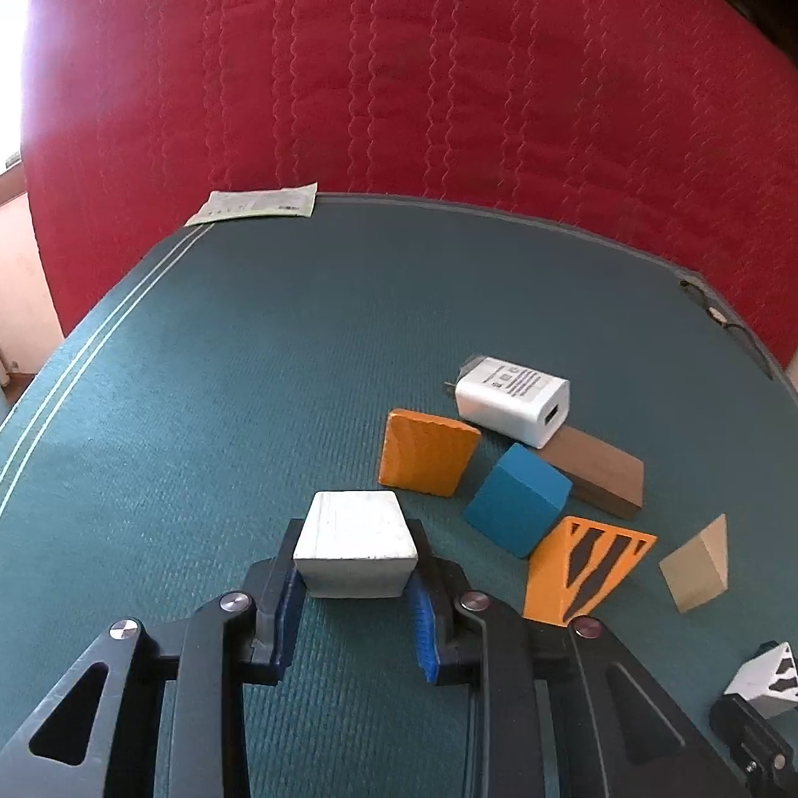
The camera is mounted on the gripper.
Query: How about the orange block at (426, 453), does it exceed 0.05 m across? Answer yes or no.
Result: no
Query: Please tell me whether the orange block at (426, 453) or the paper tag at (221, 206) is farther from the camera.
Result: The paper tag is more distant.
Query: The orange block at (426, 453) is how far from the paper tag at (221, 206)? Report lengths in m.
Result: approx 0.417 m
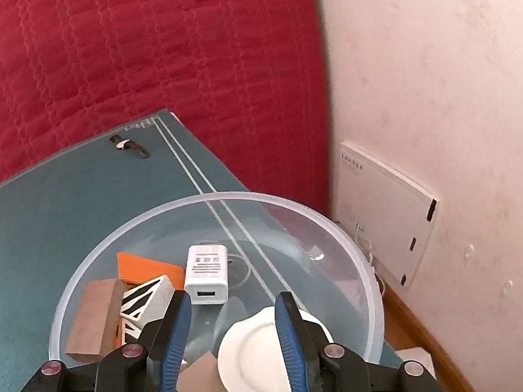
Query: How about the white USB power adapter, does it exceed 0.05 m across? Answer yes or no.
Result: no
Query: Please tell me whether the dish or the white USB power adapter is farther from the camera.
Result: The white USB power adapter is more distant.
Query: The dish at (251, 364) is how far from the white USB power adapter at (206, 269)? Report lengths in m.
Result: approx 0.075 m
